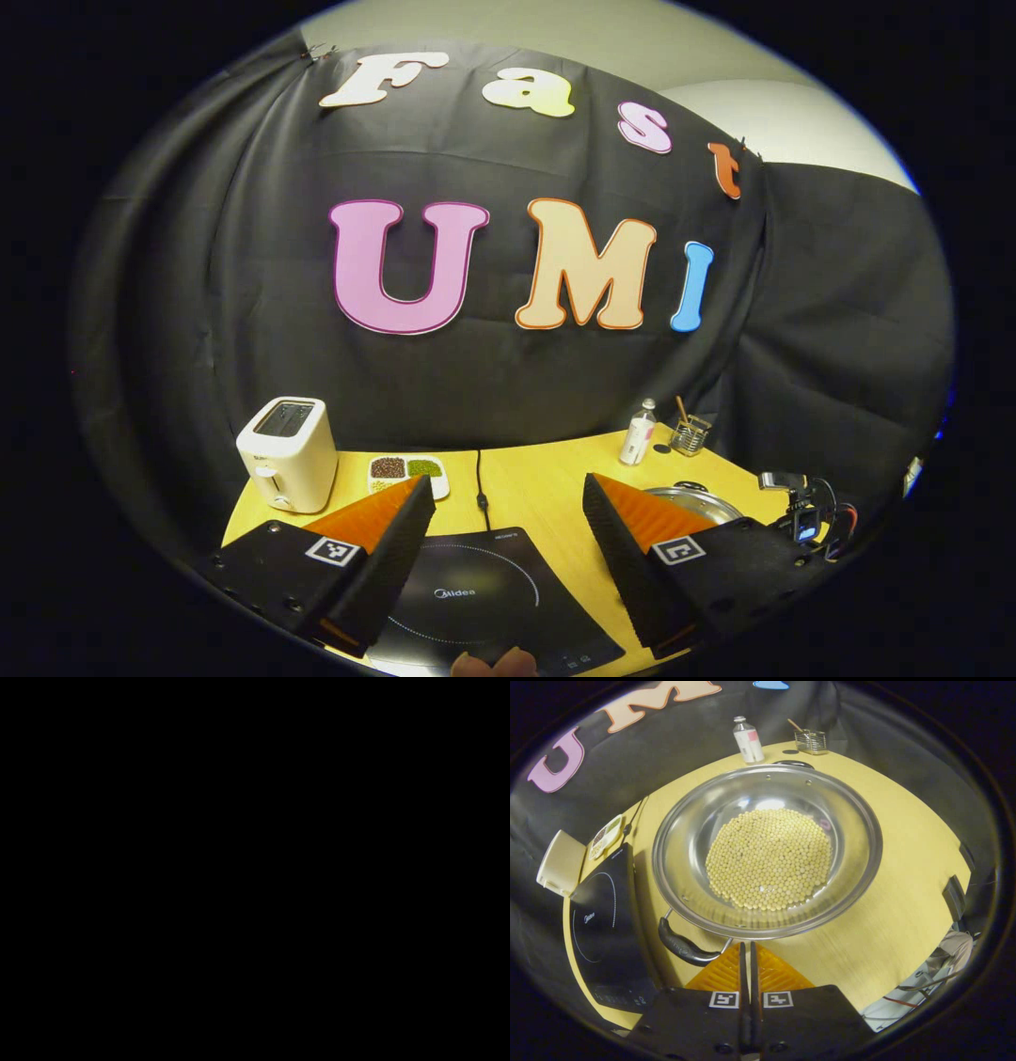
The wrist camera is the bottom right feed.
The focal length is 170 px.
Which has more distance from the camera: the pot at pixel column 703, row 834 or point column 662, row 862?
The pot at pixel column 703, row 834, I'd say.
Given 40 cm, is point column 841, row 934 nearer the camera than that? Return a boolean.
True
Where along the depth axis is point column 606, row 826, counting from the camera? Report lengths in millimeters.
374 mm, roughly.
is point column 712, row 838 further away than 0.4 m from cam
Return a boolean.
False
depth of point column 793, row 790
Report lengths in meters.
Estimated at 0.236 m.
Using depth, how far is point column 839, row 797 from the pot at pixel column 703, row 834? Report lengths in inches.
Best guess: 8.3 in.
